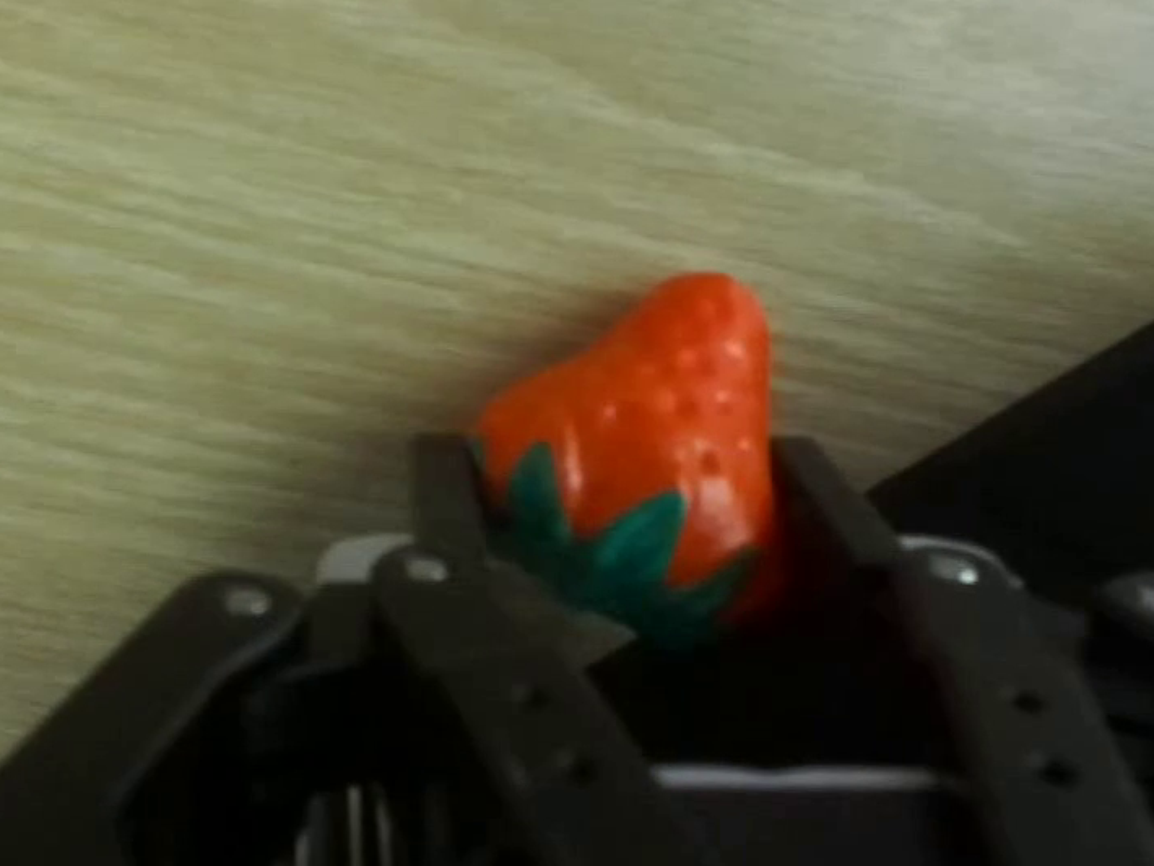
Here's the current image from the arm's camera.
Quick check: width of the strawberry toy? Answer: 3.5 cm
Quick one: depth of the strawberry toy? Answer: 14.7 cm
